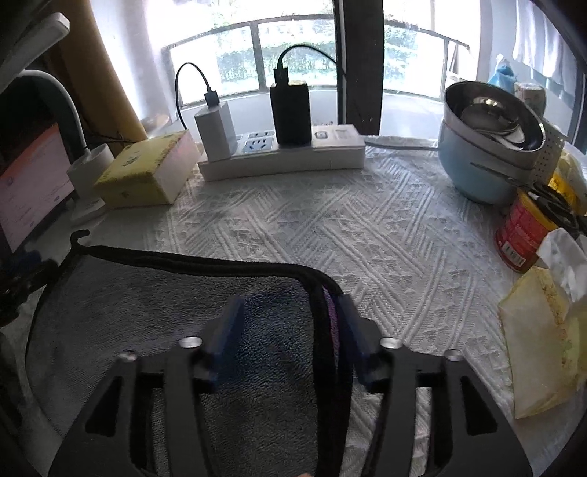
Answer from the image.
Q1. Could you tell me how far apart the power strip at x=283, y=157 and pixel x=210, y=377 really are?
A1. They're about 21.2 cm apart.

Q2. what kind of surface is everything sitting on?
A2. a light grey textured tabletop

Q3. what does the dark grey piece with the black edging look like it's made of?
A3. fleece-like fabric

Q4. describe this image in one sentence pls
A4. A dark grey cloth with black trim lies on a table by a window, with a white power strip holding two plugs behind it, metal bowls and other items to the right, and blurry dark gripper parts in the foreground.

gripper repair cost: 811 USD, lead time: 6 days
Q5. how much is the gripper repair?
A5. 811 USD

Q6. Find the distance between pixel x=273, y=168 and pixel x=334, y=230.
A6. Just about 10.4 cm.

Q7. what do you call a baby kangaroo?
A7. a joey

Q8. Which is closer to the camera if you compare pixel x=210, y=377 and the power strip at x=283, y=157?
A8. Pixel x=210, y=377, it seems.

